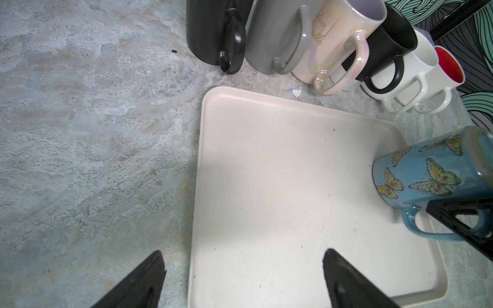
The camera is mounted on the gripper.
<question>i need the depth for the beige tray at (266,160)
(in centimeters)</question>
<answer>24.1 centimeters, roughly.</answer>
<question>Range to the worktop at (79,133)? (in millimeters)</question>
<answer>184 millimeters.</answer>
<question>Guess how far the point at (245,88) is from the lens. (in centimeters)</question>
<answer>Approximately 27.0 centimeters.</answer>
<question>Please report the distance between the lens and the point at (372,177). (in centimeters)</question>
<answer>Around 29.2 centimeters.</answer>
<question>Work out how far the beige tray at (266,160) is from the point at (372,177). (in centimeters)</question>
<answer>Just about 19.6 centimeters.</answer>
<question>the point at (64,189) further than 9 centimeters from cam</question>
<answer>Yes.</answer>
